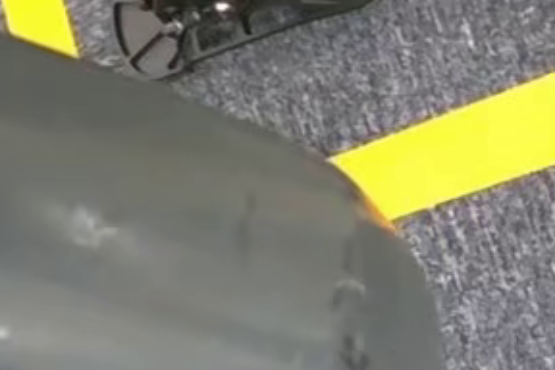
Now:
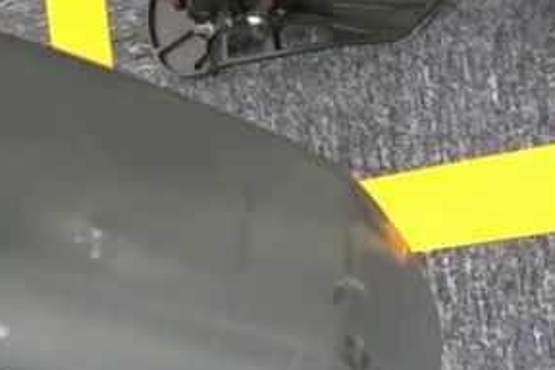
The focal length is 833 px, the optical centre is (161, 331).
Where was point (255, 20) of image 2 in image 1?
[223, 6]
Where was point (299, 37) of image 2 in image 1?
[267, 21]
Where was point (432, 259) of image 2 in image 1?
[437, 214]
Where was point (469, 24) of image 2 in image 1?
out of view
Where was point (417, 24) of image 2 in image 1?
out of view
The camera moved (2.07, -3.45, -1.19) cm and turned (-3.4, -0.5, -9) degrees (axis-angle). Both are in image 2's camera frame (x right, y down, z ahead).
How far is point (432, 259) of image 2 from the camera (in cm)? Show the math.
Match in image 1: (437, 214)
Lens distortion: small
With the camera's turn undone = (437, 214) rotated by (3.4, 0.5, 9) degrees = (466, 209)
Disparity in y = 209 - 259 = -50 px
Pixels from centre = 209 - 331 = -122 px
Depth = (focal length × move down - pixels from centre × move ahead) / disparity = (833 × (-3.45) - (-122) × (-1.19)) / (-50) = (-2873.85 - 145.18) / (-50) = -3019.03 / (-50) = 60.4 cm
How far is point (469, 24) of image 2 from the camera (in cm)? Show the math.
Match in image 1: out of view, so can't triangulate
Depth by eye ≈ 57.5 cm
